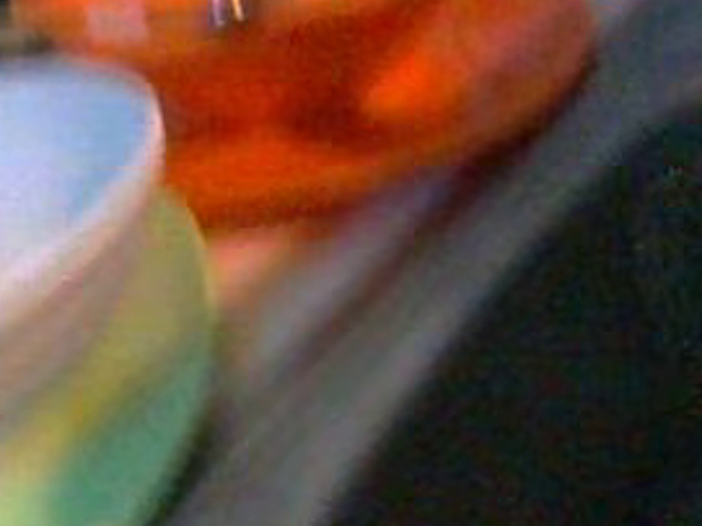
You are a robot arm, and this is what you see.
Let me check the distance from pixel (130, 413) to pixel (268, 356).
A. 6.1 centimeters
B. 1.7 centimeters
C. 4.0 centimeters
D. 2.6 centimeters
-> C.
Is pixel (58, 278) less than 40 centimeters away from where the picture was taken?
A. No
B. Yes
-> B.
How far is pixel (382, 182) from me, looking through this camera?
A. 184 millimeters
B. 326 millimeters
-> B.
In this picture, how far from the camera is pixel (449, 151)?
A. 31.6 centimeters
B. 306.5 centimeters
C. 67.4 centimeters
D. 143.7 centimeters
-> A.
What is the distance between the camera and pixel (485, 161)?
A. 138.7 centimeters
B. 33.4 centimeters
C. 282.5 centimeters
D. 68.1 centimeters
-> B.
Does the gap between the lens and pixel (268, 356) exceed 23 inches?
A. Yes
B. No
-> B.
